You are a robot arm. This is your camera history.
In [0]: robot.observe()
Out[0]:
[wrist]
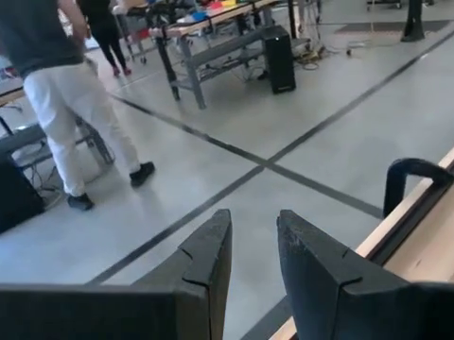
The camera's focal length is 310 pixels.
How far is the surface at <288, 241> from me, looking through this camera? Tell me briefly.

The surface at <288, 241> sits 0.09 m from the camera.

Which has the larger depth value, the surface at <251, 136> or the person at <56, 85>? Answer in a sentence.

Seen from the camera, of the surface at <251, 136> and the person at <56, 85> the further one is the surface at <251, 136>.

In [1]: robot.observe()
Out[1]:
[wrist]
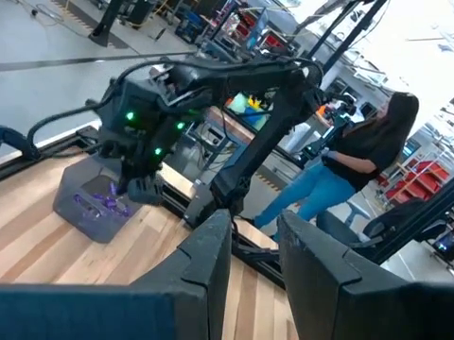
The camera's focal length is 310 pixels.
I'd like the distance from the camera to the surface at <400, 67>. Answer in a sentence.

Seen from the camera, the surface at <400, 67> lies at a depth of 4.36 m.

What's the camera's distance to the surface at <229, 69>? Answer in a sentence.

Measured from the camera, the surface at <229, 69> is 0.48 m away.

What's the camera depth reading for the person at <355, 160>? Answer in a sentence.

The camera sees the person at <355, 160> at a depth of 2.00 m.

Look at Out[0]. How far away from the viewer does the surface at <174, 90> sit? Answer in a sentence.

Along the camera's viewing axis, the surface at <174, 90> is 3.91 m out.

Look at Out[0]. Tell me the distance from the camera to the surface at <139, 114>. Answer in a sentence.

In camera coordinates, the surface at <139, 114> has a depth of 3.71 m.

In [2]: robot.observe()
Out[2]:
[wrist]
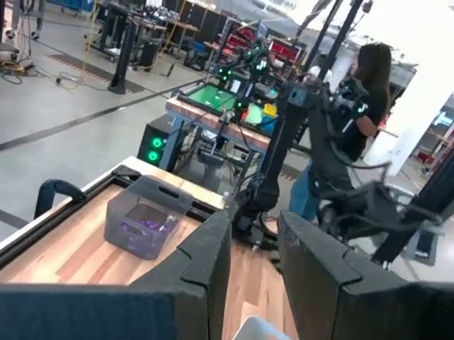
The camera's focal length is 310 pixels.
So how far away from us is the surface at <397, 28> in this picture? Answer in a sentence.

From where the picture was taken, the surface at <397, 28> is about 4.36 m away.

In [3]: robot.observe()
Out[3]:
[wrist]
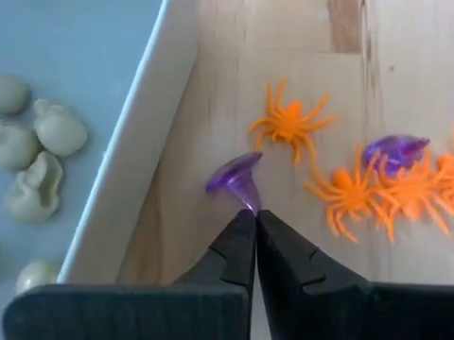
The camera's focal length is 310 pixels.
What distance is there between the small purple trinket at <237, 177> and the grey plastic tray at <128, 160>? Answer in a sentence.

The small purple trinket at <237, 177> and the grey plastic tray at <128, 160> are 0.05 m apart.

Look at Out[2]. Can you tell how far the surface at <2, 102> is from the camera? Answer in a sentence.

The surface at <2, 102> lies at roughly 2.79 m from the camera.

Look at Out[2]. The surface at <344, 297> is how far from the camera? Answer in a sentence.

The surface at <344, 297> appears at a camera distance of 0.06 m.

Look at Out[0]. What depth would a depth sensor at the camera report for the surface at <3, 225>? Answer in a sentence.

The camera is separated from the surface at <3, 225> by 2.35 m.

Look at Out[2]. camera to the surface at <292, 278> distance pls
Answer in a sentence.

The surface at <292, 278> appears at a camera distance of 0.09 m.

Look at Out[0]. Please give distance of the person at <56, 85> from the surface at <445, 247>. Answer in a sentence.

The Euclidean distance from the person at <56, 85> to the surface at <445, 247> measures 1.95 m.

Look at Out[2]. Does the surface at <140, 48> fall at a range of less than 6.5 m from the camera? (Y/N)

Y

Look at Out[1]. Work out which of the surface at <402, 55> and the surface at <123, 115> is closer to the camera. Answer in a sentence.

Of the surface at <402, 55> and the surface at <123, 115>, the lower depth value goes to the surface at <123, 115>.

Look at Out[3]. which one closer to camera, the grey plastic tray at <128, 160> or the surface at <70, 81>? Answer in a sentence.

Between the grey plastic tray at <128, 160> and the surface at <70, 81>, the one more in the foreground is the grey plastic tray at <128, 160>.

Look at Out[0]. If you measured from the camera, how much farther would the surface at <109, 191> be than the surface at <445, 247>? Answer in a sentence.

The offset in depth of the surface at <109, 191> relative to the surface at <445, 247> is 2.03 m.

